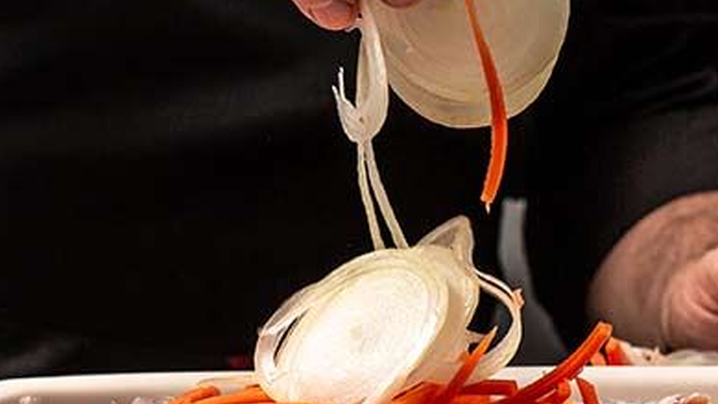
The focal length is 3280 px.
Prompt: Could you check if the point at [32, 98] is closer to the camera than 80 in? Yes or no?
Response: Yes

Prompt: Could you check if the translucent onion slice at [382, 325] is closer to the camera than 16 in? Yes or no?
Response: No

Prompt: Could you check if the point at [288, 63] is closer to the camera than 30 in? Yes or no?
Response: No

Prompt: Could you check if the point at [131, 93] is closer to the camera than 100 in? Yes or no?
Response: Yes

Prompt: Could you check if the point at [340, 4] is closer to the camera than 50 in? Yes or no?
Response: Yes

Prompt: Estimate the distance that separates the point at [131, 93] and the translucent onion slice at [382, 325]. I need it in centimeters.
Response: 42.0 cm

